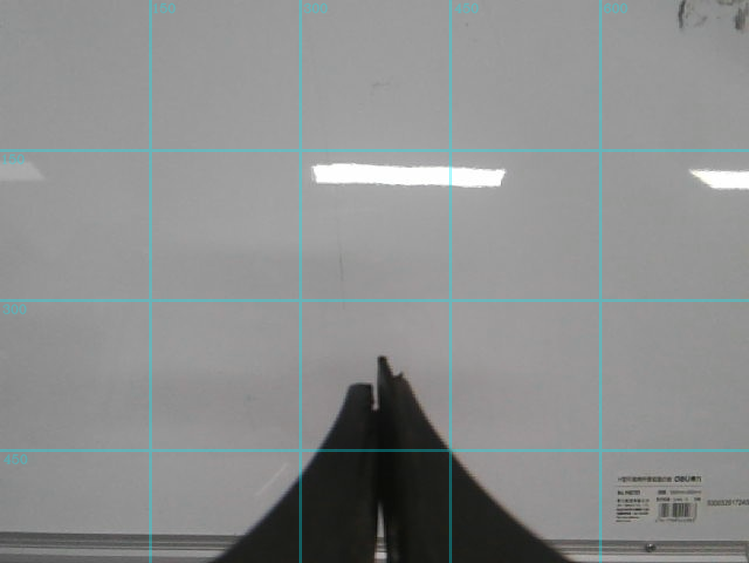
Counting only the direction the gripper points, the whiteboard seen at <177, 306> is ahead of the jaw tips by 18.7 cm.
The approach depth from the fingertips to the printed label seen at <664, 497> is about 16.6 cm.
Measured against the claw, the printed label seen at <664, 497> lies right.
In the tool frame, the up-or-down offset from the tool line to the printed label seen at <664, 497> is 16.5 cm down.
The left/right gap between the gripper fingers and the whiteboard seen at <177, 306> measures 10.9 cm left.
